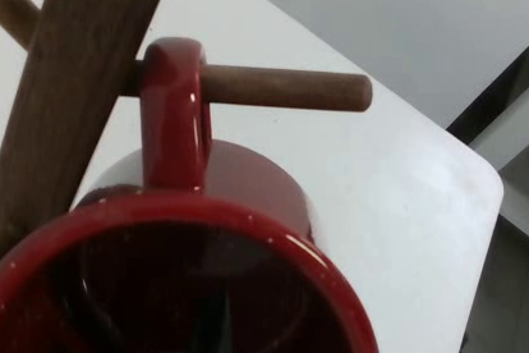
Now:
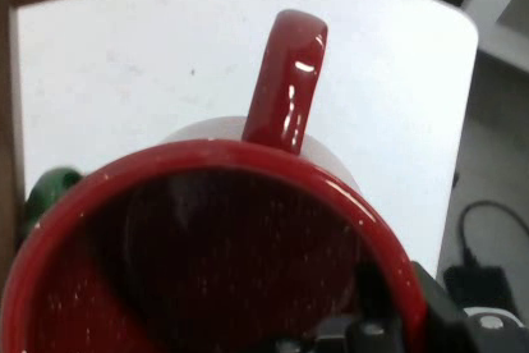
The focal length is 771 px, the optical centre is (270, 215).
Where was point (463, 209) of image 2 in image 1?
hidden
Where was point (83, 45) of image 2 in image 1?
hidden
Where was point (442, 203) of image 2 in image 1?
out of view
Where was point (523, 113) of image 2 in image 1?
[499, 264]
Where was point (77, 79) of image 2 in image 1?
hidden
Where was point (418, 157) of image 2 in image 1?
[431, 308]
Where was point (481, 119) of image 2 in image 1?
hidden
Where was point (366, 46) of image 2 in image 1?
[395, 178]
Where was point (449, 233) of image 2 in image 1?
out of view
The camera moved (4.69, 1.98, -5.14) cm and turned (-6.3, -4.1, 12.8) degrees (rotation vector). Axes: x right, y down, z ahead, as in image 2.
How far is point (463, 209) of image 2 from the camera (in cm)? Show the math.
In image 1: hidden, so can't triangulate
Depth by eye ≈ 131.6 cm
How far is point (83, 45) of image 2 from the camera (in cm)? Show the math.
In image 1: hidden, so can't triangulate
Depth by eye ≈ 57.5 cm
